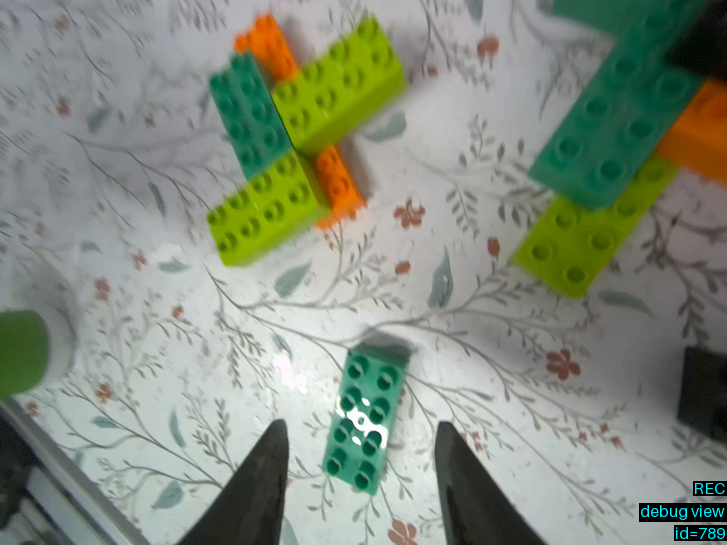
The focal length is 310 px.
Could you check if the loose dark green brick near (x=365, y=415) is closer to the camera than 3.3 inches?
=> no
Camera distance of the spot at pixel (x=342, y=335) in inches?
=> 7.4 inches
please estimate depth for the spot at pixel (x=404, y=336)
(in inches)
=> 7.0 inches
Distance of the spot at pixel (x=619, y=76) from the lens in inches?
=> 4.4 inches
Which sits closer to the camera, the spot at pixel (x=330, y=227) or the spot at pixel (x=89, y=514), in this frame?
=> the spot at pixel (x=330, y=227)
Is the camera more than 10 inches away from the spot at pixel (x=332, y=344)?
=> no
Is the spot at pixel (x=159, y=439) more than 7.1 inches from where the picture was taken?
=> yes
